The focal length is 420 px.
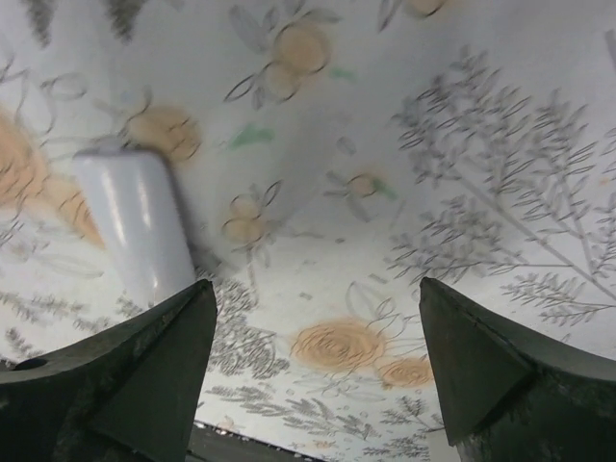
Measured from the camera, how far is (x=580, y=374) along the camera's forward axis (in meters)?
0.060

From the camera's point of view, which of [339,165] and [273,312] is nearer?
[339,165]

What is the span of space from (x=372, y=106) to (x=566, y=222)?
3.07 inches

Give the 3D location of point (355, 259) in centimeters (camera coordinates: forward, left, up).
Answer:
(14.5, -1.7, -1.0)

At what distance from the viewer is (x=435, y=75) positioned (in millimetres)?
101

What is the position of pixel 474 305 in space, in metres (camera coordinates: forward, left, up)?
(0.110, -0.045, -0.020)

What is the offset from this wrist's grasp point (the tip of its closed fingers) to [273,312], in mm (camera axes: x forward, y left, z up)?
(18, 17, -13)

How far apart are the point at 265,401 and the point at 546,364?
0.580 ft

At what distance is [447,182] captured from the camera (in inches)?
4.84

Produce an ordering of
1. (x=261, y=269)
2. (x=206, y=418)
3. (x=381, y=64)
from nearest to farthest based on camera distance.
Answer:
(x=381, y=64)
(x=261, y=269)
(x=206, y=418)

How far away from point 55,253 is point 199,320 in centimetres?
6.0

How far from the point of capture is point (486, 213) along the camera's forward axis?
0.427ft

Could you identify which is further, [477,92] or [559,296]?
[559,296]

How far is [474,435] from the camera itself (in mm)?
95

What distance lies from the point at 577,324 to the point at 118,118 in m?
0.187

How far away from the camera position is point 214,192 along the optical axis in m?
0.127

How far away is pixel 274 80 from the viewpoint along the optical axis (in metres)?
0.103

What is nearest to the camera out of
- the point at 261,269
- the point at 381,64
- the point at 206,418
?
the point at 381,64

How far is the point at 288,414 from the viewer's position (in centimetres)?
22.9

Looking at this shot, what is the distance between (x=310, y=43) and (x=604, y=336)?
0.175m

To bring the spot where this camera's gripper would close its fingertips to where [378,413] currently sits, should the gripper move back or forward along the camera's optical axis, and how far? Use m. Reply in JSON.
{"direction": "forward", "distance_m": 0.079}

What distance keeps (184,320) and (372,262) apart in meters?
0.066

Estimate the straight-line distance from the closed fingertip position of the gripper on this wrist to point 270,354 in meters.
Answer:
0.057

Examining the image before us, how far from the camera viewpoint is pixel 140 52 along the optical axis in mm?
99

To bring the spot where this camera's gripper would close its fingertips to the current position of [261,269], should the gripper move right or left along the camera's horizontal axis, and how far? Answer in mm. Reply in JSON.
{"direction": "left", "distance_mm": 20}

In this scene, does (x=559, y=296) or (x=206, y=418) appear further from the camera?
(x=206, y=418)

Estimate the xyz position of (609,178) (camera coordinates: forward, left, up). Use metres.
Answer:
(0.121, -0.090, 0.016)
